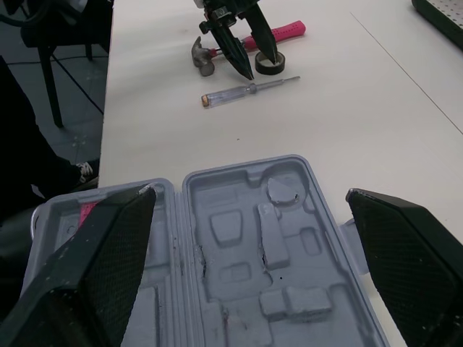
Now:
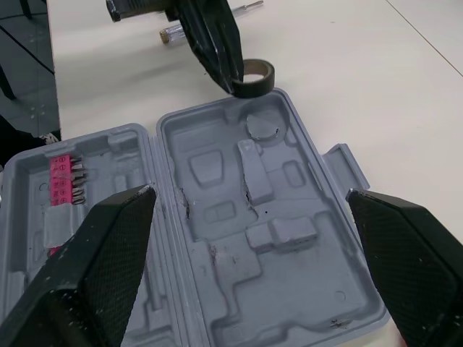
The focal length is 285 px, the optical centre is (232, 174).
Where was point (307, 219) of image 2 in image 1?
[322, 290]
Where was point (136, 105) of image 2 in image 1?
[166, 159]
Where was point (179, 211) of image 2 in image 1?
[196, 269]
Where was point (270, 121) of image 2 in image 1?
[290, 186]
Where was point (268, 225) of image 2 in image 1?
[282, 293]
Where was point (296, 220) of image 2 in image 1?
[310, 290]
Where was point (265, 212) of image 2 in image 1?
[280, 278]
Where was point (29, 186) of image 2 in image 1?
[62, 229]
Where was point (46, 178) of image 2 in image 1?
[75, 221]
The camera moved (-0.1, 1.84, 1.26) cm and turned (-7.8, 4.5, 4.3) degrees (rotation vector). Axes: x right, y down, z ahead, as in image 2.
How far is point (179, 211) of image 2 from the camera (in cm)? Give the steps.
In image 1: (196, 269)
Lens distortion: small
With the camera's turn undone = (196, 269) rotated by (7.8, -4.5, -4.3) degrees = (180, 232)
Shift in y = 232 - 211 = 21 px
Pixels from centre = 232 - 174 = 58 px
Depth = (focal length * move down - pixels from centre * move ahead) / shift = (285 * 1.84 - 58 * 1.26) / 21 = (524.4 - 73.08) / 21 = 451.32 / 21 = 21.5 cm
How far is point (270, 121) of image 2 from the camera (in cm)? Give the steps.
In image 1: (290, 186)
Lens distortion: small
With the camera's turn undone = (290, 186) rotated by (7.8, -4.5, -4.3) degrees = (266, 144)
Shift in y = 144 - 121 = 23 px
Pixels from centre = 144 - 174 = -30 px
Depth = (focal length * move down - pixels from centre * move ahead) / shift = (285 * 1.84 - (-30) * 1.26) / 23 = (524.4 - (-37.8)) / 23 = 562.2 / 23 = 24.4 cm
